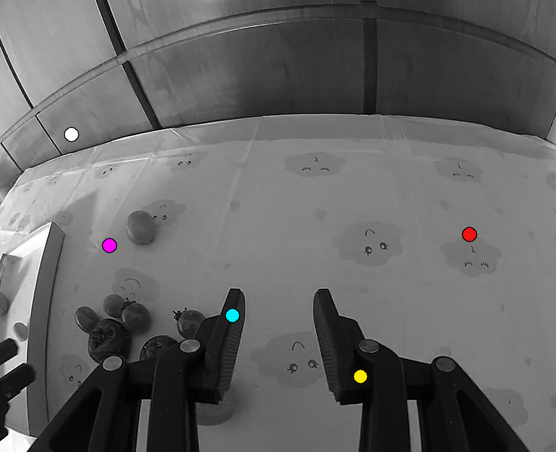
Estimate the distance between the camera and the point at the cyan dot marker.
Close to 3.6 inches.
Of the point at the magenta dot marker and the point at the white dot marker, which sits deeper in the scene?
I think the point at the white dot marker.
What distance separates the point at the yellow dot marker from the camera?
It's about 2.6 inches away.
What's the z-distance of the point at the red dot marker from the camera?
Somewhere near 8.4 inches.
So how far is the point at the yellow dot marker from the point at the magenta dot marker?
About 12.5 inches, straight-line.
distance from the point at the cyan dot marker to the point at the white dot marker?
I'd say 26.5 inches.
